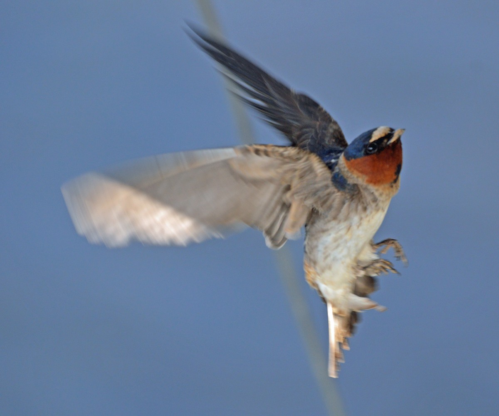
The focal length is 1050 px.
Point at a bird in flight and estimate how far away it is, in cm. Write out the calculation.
Position in the image: (264, 194)
Edge pixels: (64, 184), (384, 211)
Size in the image = sqrt((384 - 64)^2 + (211 - 184)^2) = 321 px
Real size ≈ 15.7 cm
Depth = focal length * real size / size in the image = 1050 * 15.7 / 321 = 51.4 cm
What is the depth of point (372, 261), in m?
0.552
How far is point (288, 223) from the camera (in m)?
0.516
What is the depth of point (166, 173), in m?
0.478
